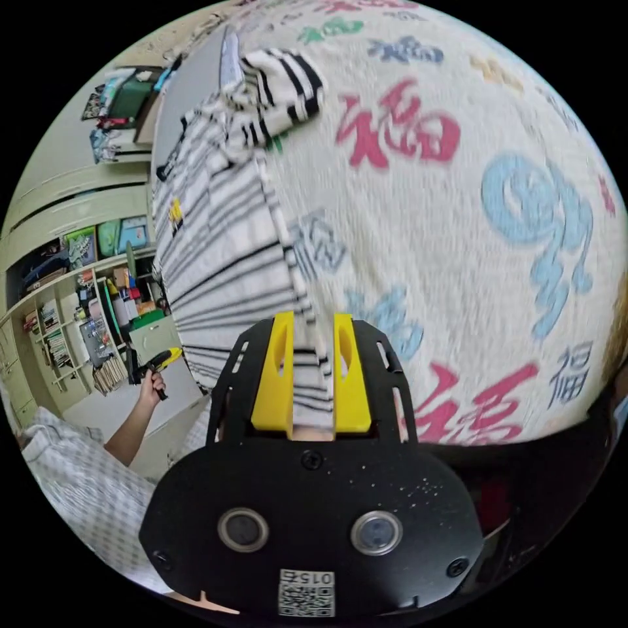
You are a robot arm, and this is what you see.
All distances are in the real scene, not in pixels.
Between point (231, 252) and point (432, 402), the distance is 371 millimetres.
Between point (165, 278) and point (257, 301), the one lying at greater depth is point (165, 278).
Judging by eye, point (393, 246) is 165 millimetres from the camera.
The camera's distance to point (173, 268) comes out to 436 millimetres.
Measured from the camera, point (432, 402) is 198 millimetres away.
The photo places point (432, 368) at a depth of 186 millimetres.
